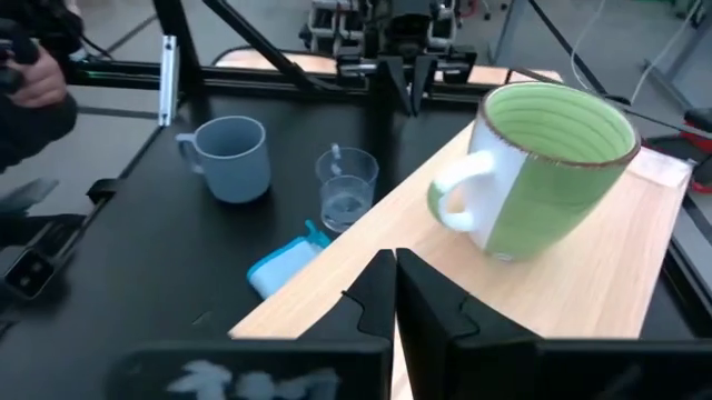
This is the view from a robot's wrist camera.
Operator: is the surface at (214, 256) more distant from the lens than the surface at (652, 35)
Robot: no
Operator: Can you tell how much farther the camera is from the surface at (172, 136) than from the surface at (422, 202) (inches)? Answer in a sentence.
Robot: Along the optical axis, the surface at (172, 136) is offset behind the surface at (422, 202) by 10.9 inches.
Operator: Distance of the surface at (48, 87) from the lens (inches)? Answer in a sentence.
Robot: The surface at (48, 87) appears at a camera distance of 19.6 inches.
